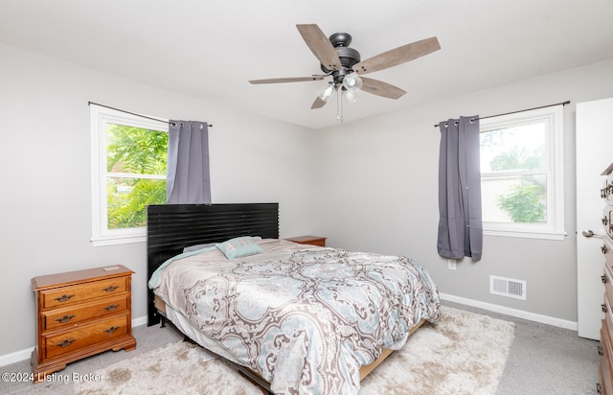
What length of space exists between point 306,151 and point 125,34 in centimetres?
319

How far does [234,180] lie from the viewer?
3.94 metres

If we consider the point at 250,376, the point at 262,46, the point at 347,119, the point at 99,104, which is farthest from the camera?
the point at 347,119

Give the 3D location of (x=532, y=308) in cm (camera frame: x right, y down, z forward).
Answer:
(245, 120, 306)

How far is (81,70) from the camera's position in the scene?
2.70m

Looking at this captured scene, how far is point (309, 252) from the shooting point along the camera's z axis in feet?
10.5

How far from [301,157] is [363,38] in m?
2.83

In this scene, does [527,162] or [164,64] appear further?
[527,162]

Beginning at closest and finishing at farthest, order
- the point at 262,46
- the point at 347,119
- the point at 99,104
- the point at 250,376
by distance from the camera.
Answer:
the point at 250,376 < the point at 262,46 < the point at 99,104 < the point at 347,119

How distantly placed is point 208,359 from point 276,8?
8.81 feet

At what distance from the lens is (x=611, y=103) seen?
2.54m

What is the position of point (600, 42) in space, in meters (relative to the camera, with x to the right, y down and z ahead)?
(2.46, -1.30, 2.37)

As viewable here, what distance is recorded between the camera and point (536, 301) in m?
3.04

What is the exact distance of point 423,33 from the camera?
218cm

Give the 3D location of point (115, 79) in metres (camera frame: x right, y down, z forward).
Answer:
(-1.97, -1.22, 2.91)

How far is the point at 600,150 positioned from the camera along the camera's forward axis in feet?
8.50

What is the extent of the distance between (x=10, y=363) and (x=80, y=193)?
1481 millimetres

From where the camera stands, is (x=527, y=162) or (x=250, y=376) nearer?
(x=250, y=376)

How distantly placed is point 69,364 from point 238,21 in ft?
9.71

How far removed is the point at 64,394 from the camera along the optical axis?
191 cm

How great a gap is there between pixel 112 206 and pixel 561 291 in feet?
15.6

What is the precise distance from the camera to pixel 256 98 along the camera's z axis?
3562mm
